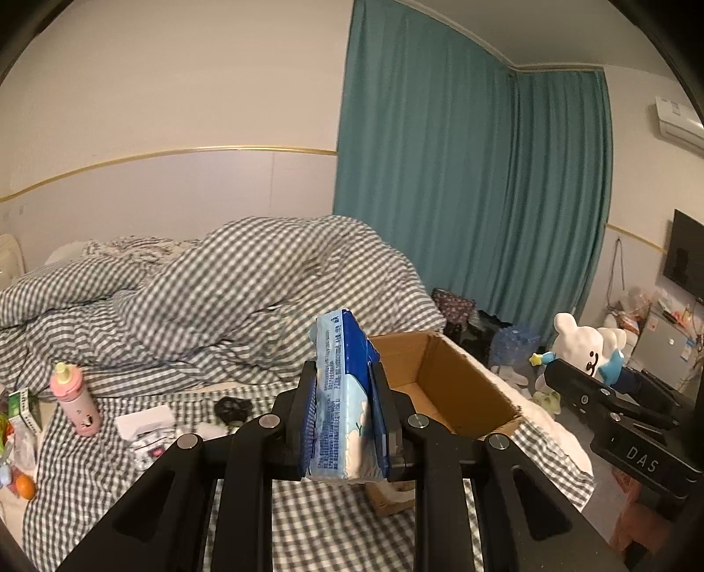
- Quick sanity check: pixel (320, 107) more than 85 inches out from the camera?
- no
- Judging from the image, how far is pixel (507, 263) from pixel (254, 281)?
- My estimate is 89.3 inches.
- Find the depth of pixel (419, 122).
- Close to 54.4 inches.
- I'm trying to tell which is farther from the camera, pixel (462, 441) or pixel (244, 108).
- I think pixel (244, 108).
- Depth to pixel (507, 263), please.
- The depth is 81.1 inches.
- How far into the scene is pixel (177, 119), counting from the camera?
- I'd say 34.9 inches.
